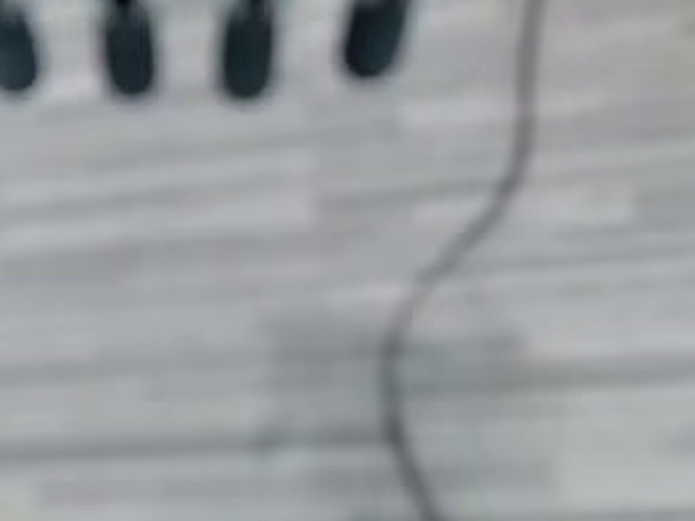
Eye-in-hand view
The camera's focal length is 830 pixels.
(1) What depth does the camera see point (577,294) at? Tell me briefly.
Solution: Close to 64.1 cm.
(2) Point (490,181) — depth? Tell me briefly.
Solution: 68.7 cm from the camera.
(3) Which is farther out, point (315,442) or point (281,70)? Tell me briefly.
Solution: That would be point (281,70).
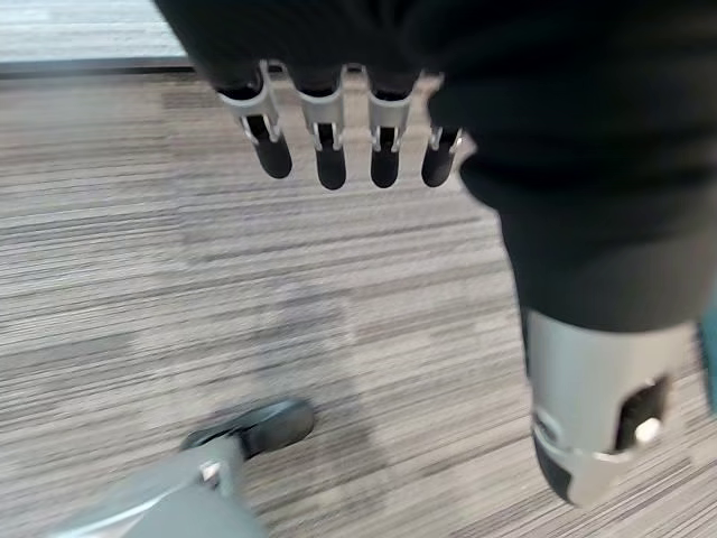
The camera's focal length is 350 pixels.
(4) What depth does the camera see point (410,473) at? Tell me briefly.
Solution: Close to 54.4 cm.
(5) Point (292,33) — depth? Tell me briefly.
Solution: 6.5 cm from the camera.
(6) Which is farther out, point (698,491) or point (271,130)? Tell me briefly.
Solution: That would be point (698,491).
